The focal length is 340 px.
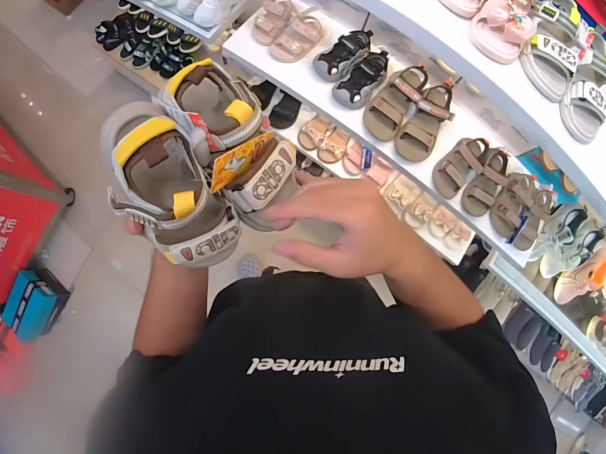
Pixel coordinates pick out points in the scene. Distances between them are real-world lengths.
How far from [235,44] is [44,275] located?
152.7 centimetres

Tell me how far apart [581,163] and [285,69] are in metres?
0.659

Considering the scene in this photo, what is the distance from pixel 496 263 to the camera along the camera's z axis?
3.111ft

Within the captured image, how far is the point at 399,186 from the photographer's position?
1127 mm

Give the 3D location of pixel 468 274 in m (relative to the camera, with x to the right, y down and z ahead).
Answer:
(0.667, 0.201, 1.260)

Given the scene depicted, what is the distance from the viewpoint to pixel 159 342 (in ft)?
1.256

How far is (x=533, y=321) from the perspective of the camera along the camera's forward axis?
1.281 meters

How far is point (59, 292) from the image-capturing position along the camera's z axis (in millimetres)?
1452

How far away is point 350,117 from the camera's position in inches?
29.52

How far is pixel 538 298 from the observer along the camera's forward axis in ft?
3.215

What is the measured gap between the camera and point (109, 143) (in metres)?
0.236

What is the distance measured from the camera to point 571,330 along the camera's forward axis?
3.240ft

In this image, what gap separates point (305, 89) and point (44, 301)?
1612mm

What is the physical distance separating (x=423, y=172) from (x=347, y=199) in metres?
0.562

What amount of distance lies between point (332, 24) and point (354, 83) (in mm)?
220

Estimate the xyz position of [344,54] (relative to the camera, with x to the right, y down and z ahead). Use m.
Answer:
(0.097, -0.393, 0.710)

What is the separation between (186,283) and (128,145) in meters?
0.218

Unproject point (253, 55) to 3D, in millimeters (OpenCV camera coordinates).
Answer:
(-120, -416, 755)
